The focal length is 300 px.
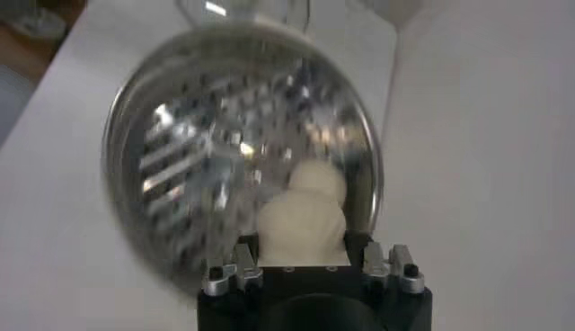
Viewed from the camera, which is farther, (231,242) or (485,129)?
(485,129)

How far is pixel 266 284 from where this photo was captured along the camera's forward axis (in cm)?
15.5

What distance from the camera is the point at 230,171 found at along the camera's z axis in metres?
0.360

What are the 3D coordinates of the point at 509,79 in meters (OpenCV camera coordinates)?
(0.343, -0.142, 0.456)

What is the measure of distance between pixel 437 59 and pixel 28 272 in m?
0.772

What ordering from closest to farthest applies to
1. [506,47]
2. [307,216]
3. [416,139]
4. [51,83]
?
1. [307,216]
2. [51,83]
3. [506,47]
4. [416,139]

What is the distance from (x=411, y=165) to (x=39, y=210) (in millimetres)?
602

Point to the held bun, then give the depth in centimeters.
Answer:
[301, 229], 23.0 centimeters

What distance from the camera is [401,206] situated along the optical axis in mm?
562

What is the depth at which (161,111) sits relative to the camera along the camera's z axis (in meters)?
0.337

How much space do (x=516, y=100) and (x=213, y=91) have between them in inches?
17.24

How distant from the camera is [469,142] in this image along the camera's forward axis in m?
0.481

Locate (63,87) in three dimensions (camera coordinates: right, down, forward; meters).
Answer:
(-0.335, -0.123, 0.433)

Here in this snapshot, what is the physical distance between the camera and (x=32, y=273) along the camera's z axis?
37.7cm

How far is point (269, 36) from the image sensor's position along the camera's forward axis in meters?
0.334

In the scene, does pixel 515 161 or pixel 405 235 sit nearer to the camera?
pixel 515 161

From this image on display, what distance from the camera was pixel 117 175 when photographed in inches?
10.79

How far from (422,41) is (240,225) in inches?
23.64
